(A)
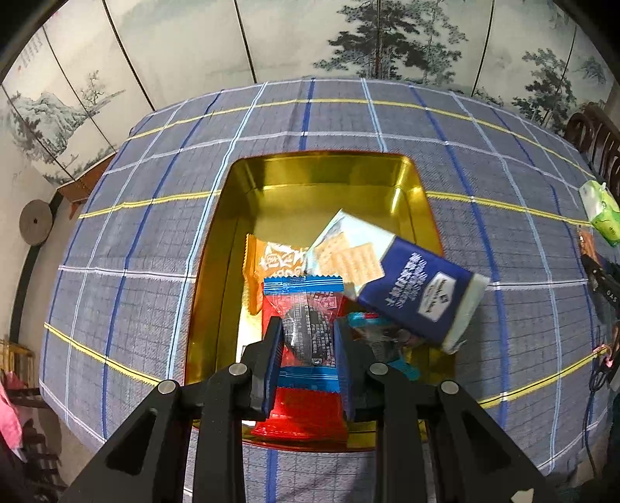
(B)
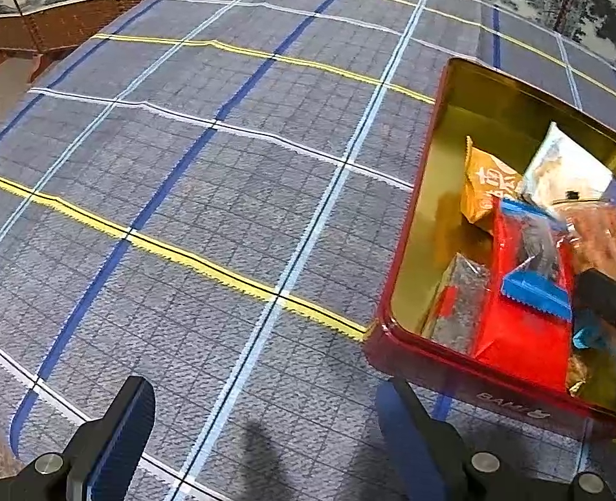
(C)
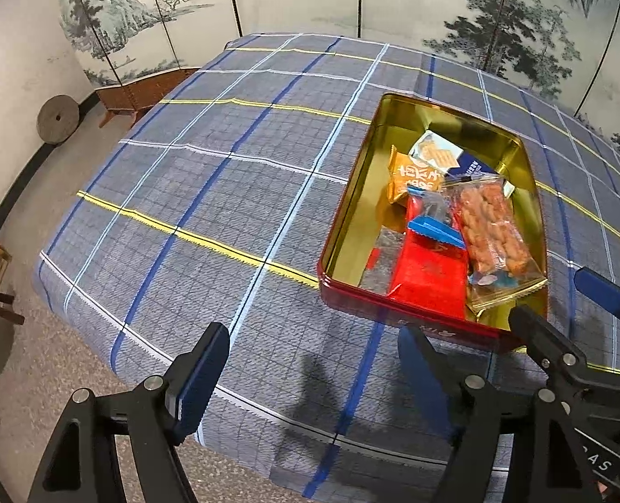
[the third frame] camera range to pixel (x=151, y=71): 1.167 m
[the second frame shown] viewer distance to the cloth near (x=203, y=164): 0.264 m
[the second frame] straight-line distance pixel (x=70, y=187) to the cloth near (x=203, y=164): 0.101 m
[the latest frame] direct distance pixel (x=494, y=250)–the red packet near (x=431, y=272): 0.047 m
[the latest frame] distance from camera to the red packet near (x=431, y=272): 0.172 m
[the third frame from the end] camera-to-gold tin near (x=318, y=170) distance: 0.228 m
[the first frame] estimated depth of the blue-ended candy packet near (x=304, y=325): 0.122 m
